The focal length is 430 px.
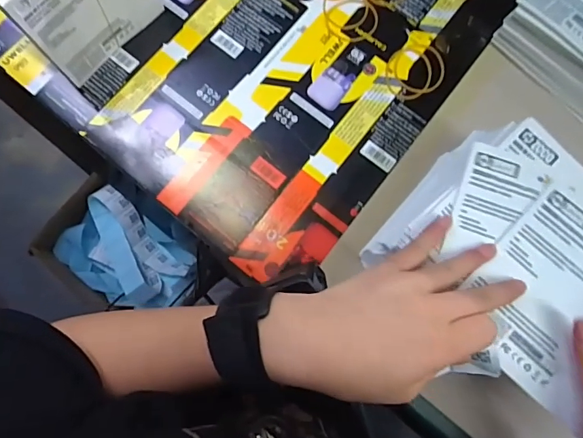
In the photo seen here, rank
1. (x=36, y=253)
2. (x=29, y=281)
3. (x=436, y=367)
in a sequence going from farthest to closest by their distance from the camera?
(x=29, y=281), (x=36, y=253), (x=436, y=367)

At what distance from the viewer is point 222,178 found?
0.38m

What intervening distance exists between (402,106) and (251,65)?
5.66 inches

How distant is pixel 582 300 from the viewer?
292 mm

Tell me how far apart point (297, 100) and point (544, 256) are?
0.744ft

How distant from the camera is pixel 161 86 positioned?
384 mm

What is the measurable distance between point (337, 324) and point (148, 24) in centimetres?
32.6

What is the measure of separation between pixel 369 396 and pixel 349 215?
169 millimetres

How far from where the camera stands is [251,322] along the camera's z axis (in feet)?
0.81

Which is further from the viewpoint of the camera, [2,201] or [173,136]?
[2,201]

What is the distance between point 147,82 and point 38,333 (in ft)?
0.78

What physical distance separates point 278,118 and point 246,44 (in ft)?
0.26

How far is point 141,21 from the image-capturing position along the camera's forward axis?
14.99 inches

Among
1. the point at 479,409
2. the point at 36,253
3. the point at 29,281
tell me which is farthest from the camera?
the point at 29,281

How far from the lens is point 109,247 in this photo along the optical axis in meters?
0.76

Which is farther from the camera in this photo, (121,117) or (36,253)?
(36,253)

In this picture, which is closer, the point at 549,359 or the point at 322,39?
the point at 549,359

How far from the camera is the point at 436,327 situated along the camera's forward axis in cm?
24.3

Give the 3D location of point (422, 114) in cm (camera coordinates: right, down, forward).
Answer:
(11.7, -9.7, 39.3)

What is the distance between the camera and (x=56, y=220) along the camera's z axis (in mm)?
764

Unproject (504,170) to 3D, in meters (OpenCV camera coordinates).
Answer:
(0.144, -0.035, 0.302)

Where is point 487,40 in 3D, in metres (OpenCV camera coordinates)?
(0.183, -0.169, 0.403)

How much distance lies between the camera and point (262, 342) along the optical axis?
241 millimetres
